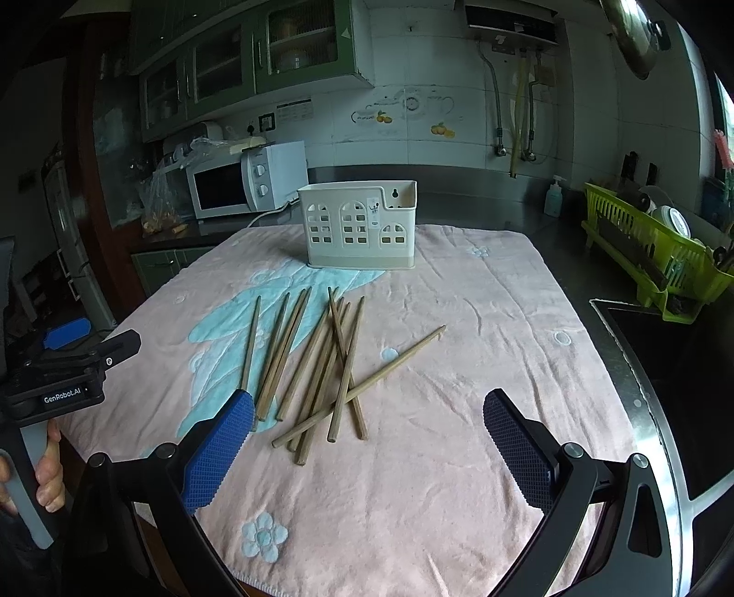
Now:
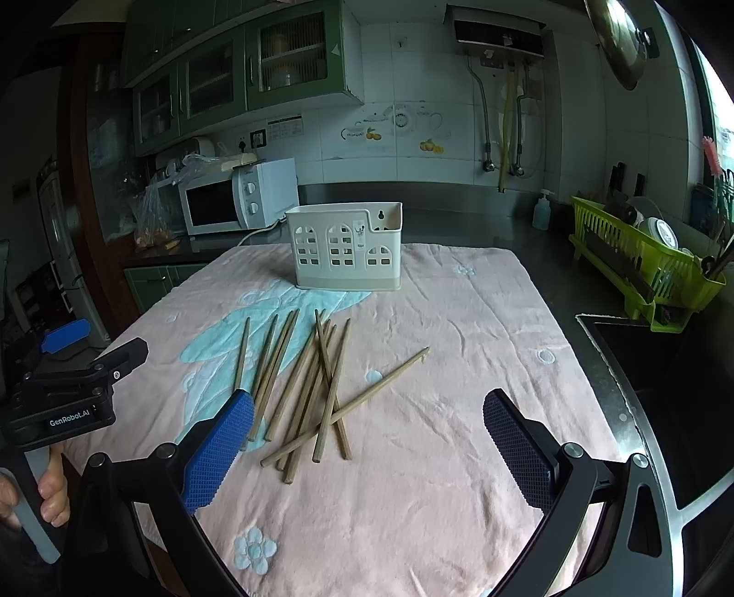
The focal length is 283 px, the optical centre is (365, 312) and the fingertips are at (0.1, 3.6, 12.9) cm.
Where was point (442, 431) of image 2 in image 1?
[460, 410]
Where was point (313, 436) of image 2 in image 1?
[328, 415]
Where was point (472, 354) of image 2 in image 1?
[489, 334]
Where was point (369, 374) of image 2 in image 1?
[385, 352]
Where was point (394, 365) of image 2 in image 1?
[411, 343]
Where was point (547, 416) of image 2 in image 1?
[564, 398]
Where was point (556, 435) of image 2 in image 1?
[574, 417]
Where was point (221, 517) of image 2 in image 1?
[230, 500]
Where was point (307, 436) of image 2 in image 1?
[321, 415]
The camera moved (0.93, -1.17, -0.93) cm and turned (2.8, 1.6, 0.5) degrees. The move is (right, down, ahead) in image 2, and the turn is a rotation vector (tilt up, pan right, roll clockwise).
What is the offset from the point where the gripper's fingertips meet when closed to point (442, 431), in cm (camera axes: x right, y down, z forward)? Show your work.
Same point in image 1: (460, 410)
Lens distortion: too large to triangulate
Depth ≈ 25.2 cm
Right of the camera ≈ 7.4 cm
Down from the camera ≈ 11.6 cm
From the fingertips = (right, down, depth) - fingertips = (7.4, 11.6, 25.2) - (0.1, 3.6, 12.9) = (7.3, 8.0, 12.3) cm
If I closed now, would that point be between the fingertips? no
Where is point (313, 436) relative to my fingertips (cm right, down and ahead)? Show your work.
Same point in image 1: (328, 415)
Lens distortion: small
Corrected for the turn = (328, 415) rotated by (-2.8, -1.6, -0.5) degrees = (320, 432)
Shift in x = 320 - 313 = 7 px, too small to triangulate
Depth ≈ 25.3 cm
Right of the camera ≈ -5.0 cm
Down from the camera ≈ 12.0 cm
From the fingertips = (right, down, depth) - fingertips = (-5.0, 12.0, 25.3) - (0.1, 3.6, 12.9) = (-5.1, 8.4, 12.4) cm
If I closed now, would that point be between the fingertips? no
